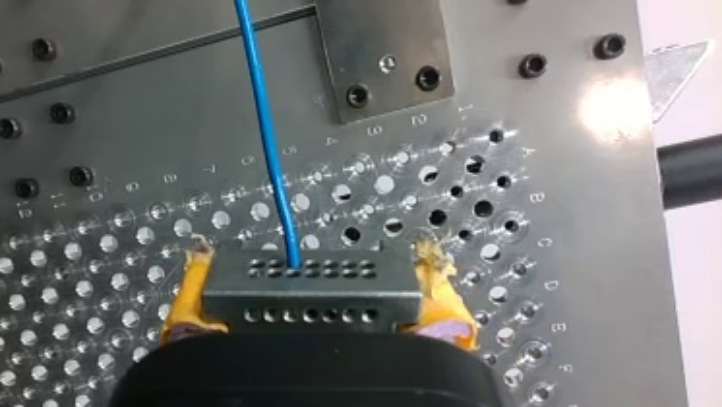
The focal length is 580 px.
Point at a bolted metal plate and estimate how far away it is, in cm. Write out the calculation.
Location: (380, 53)
Edge pixels: (328, 62), (446, 39)
Apparent size = sqrt((446 - 328)^2 + (62 - 39)^2) = 120 px
True size ≈ 5.1 cm
Distance from the camera = focal length * true size / apparent size = 580 * 5.1 / 120 = 24.6 cm
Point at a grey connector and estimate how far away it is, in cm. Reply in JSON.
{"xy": [308, 295], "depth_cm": 10.9}
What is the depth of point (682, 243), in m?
0.28
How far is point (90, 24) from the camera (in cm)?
27.3
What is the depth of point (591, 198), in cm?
25.4
